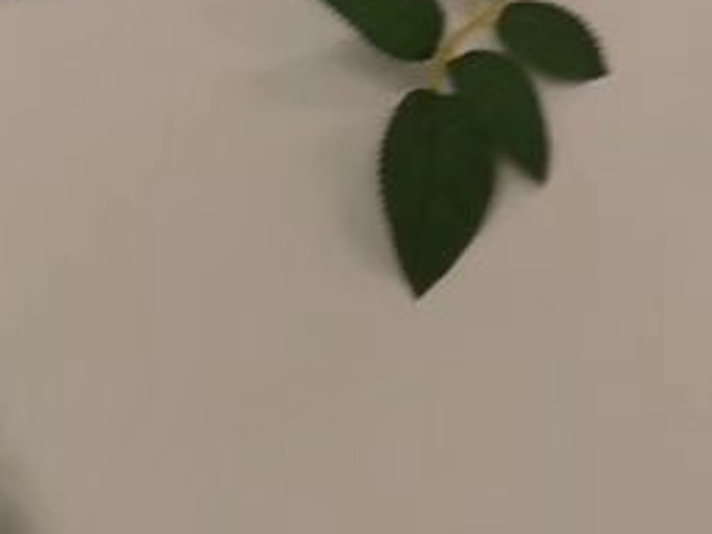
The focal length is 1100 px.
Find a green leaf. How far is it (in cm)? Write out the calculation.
Pixel: (438, 176)
Edges: (438, 93), (438, 279)
Span in the image = 279 - 93 = 186 px
Real span ~ 6.9 cm
Distance from the camera = focal length * real span / span in the image = 1100 * 6.9 / 186 = 40.8 cm
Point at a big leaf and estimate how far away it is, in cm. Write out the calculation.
Pixel: (499, 95)
Edges: (471, 53), (546, 163)
Span in the image = sqrt((546 - 471)**2 + (163 - 53)**2) = 133 px
Real span ~ 5.1 cm
Distance from the camera = focal length * real span / span in the image = 1100 * 5.1 / 133 = 42.2 cm
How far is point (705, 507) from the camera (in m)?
0.356
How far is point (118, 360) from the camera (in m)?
0.376
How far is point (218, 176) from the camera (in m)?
0.400
